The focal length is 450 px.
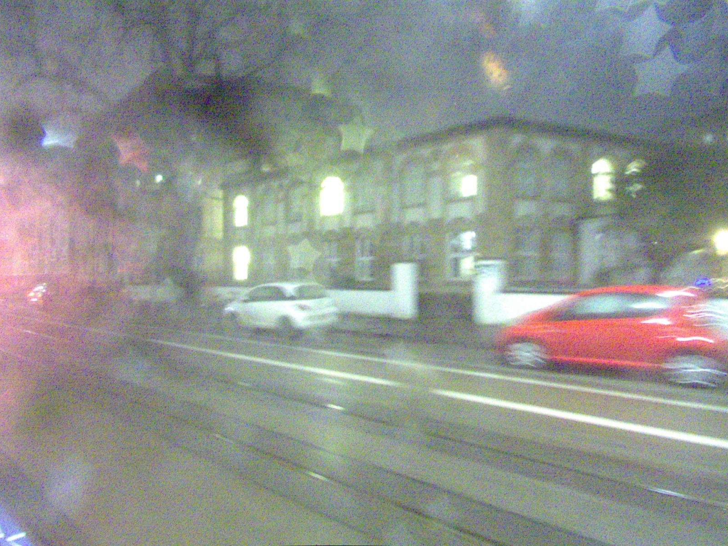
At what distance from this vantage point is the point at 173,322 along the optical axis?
15668 mm

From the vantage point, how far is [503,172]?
64.1 feet

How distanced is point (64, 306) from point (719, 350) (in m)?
25.8

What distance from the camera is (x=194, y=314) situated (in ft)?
53.6

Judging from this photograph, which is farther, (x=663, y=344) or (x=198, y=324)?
(x=198, y=324)

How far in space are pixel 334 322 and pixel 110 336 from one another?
6.40 meters

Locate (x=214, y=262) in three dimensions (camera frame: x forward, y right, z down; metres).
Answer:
(40.38, -13.52, -0.92)

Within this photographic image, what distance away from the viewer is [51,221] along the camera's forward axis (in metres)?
56.5

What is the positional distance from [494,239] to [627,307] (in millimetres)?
12528

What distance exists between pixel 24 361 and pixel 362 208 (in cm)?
1849

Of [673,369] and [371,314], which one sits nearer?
[673,369]

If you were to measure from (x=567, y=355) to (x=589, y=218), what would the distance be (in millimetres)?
14918

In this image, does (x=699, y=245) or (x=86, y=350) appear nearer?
(x=86, y=350)

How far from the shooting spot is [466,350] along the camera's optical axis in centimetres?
1039

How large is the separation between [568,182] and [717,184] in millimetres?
6795

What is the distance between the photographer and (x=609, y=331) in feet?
24.0

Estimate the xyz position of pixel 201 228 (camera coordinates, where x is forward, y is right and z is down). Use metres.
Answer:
(17.40, -6.35, -1.69)

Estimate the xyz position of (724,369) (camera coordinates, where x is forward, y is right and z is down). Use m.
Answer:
(6.51, 4.92, 1.29)

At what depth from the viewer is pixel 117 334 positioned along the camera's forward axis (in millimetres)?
13003

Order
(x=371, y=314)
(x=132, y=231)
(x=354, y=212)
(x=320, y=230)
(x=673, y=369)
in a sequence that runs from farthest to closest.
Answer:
(x=132, y=231), (x=320, y=230), (x=354, y=212), (x=371, y=314), (x=673, y=369)

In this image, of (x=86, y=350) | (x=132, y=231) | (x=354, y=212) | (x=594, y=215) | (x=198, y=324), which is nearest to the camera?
(x=86, y=350)

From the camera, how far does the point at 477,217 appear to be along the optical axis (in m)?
20.3

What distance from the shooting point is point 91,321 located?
1831 cm
